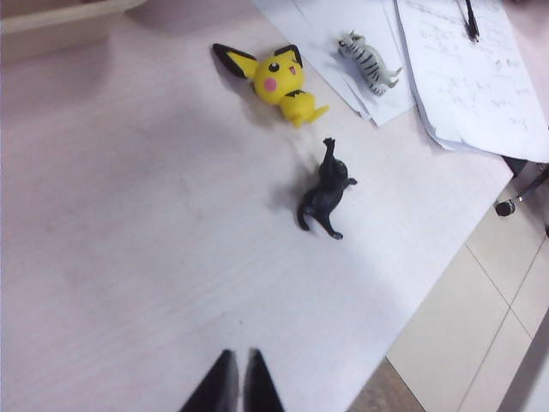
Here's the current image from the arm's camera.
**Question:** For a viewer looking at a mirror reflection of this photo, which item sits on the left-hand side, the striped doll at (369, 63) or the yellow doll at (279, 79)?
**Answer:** The striped doll

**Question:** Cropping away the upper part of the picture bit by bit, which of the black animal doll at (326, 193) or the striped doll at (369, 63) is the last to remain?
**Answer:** The black animal doll

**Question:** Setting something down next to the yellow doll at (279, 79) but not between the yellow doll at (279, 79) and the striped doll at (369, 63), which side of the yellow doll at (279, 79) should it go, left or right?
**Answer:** Left

